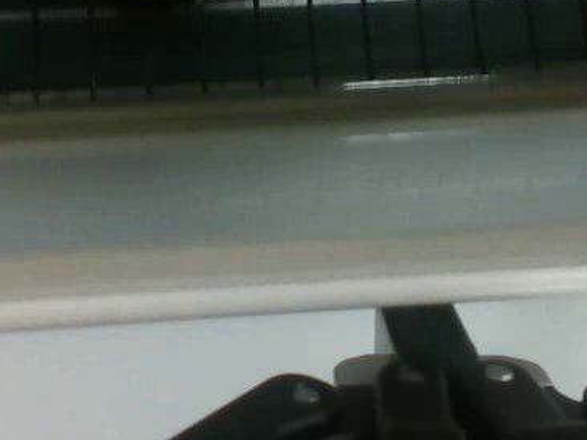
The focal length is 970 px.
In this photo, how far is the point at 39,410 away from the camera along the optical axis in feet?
1.375

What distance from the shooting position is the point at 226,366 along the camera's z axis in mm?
426

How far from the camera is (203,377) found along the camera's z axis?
42.5cm

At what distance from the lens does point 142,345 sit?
0.426 m

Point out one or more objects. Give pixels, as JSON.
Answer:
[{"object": "door glass", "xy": [307, 184]}, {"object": "cream handle bar", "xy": [144, 298]}]

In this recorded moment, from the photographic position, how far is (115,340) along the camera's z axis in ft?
1.398

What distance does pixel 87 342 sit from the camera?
42.6 centimetres

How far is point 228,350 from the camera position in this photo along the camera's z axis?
427 mm
